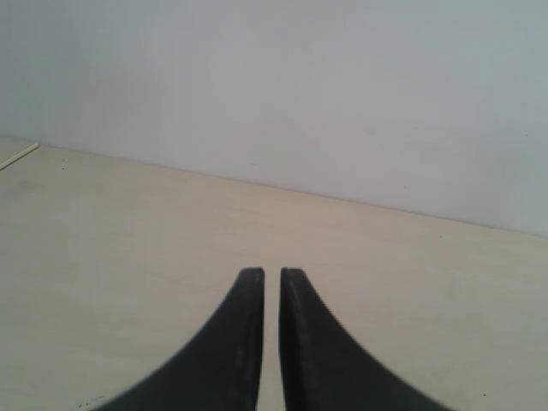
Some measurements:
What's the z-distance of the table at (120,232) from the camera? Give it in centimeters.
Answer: 50.1 centimeters
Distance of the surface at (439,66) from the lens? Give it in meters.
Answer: 0.575 meters
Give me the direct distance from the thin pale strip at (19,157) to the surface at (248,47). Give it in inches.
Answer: 15.3 inches
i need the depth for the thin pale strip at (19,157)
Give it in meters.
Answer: 0.651 meters
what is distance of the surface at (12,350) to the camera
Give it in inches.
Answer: 13.2 inches
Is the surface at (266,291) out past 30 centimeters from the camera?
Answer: yes
